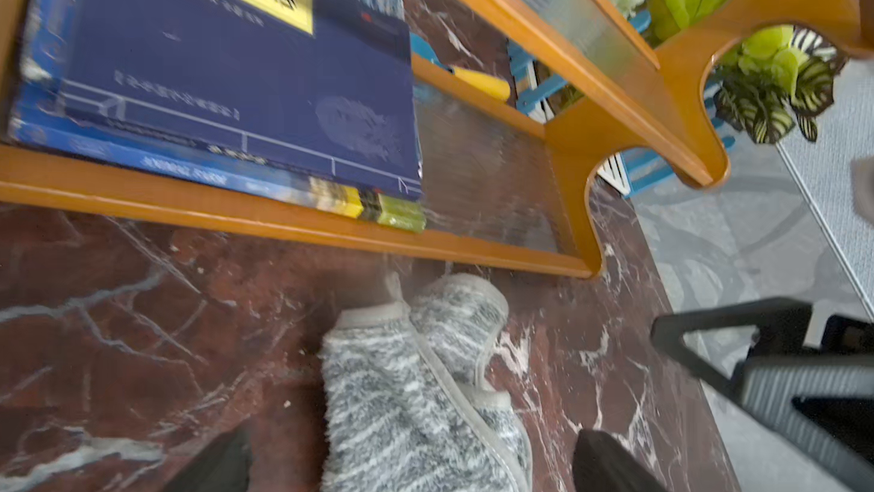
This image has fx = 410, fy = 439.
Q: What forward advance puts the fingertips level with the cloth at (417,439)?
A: Roughly 3.0 in.
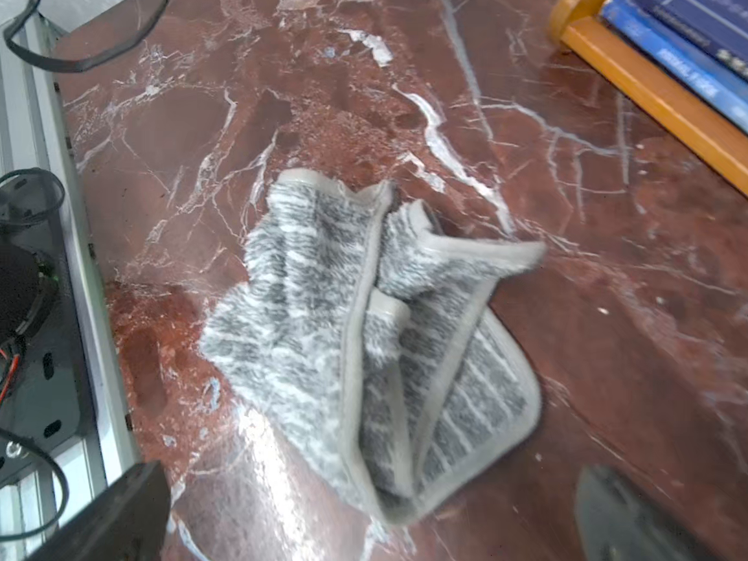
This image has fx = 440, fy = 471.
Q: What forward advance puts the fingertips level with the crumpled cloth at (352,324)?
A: Roughly 3.5 in.
